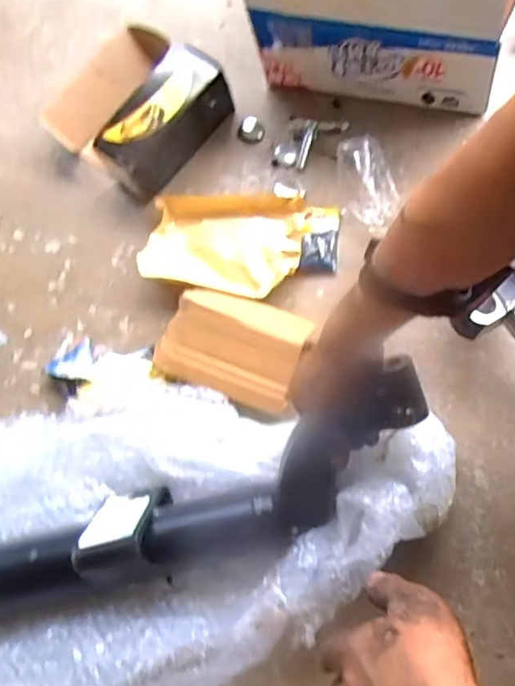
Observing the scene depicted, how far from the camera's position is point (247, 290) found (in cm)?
68.3

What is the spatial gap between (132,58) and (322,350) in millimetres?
563

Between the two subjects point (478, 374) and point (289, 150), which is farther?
point (289, 150)

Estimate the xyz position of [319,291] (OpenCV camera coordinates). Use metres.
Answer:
(0.082, -0.057, 0.681)

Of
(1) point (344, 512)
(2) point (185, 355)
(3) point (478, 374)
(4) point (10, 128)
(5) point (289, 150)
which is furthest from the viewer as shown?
(4) point (10, 128)

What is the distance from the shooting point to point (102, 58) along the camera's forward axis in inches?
32.41

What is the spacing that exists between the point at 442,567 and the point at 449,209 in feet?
1.270

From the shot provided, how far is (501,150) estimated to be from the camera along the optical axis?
0.292 meters

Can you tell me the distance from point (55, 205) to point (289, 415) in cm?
43.3

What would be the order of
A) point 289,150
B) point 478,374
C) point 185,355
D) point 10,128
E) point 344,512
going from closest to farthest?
point 344,512 → point 478,374 → point 185,355 → point 289,150 → point 10,128

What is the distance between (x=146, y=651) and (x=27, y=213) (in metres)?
0.558

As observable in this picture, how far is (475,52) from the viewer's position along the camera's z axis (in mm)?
641

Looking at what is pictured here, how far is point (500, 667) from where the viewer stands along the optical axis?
1.618 ft

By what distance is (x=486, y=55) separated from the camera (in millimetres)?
638

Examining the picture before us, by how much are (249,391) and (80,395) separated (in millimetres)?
186

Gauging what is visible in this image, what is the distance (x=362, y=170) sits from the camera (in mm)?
698

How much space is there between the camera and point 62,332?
2.453ft

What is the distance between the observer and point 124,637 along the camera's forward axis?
0.551 metres

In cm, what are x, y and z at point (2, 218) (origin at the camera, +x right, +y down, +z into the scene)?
(-30.7, -15.0, 82.6)

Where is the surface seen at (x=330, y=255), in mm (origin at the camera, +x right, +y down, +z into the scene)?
(96, -101, 687)

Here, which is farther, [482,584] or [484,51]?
[484,51]

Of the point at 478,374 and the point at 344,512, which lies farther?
the point at 478,374

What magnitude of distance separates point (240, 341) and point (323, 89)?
1.206 ft
